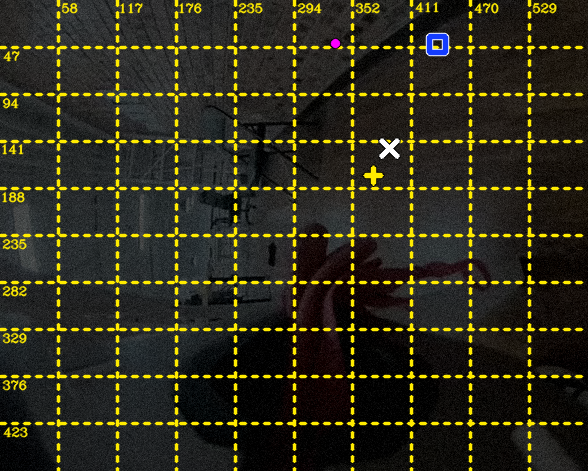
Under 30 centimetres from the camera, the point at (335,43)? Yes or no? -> No.
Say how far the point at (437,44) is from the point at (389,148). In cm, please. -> 41.4
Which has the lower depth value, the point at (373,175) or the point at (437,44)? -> point at (437,44)
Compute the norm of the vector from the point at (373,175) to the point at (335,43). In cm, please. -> 57.3
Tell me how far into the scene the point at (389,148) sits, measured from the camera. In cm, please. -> 67.4
